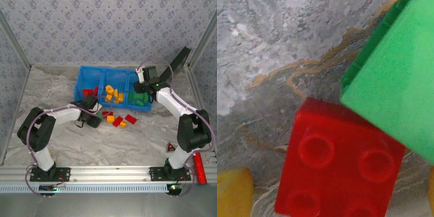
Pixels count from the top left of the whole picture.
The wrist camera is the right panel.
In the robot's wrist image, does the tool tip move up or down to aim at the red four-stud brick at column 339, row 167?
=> up
